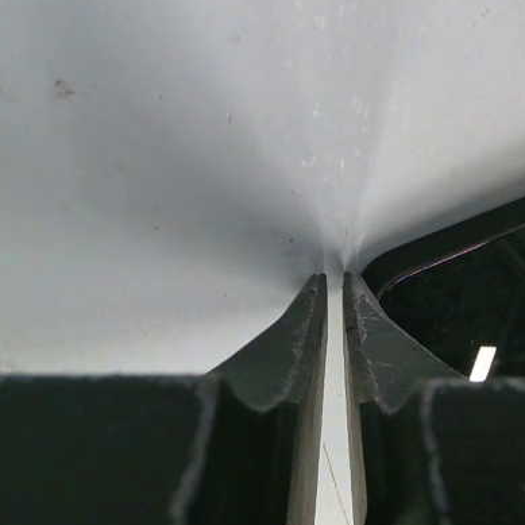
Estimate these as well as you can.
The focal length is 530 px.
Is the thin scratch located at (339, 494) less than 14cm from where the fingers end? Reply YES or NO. YES
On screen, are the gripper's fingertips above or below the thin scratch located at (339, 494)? above
